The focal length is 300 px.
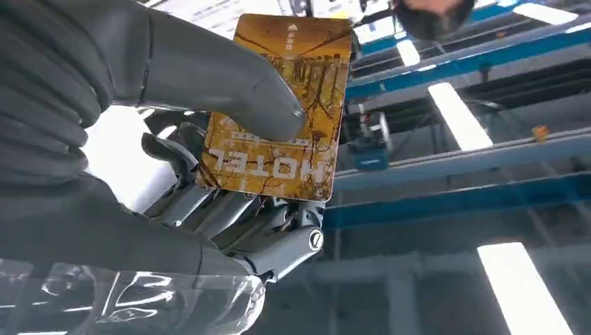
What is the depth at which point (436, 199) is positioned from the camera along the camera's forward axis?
1.95 meters

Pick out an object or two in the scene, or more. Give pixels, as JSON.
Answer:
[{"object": "yellow hotel key card", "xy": [320, 92]}]

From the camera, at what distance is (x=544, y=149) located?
179.7 centimetres

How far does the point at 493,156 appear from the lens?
6.236ft

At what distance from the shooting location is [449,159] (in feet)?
6.51

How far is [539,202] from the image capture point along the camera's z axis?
5.853 ft

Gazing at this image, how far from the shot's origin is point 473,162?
6.418 feet

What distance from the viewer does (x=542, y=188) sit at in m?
1.74
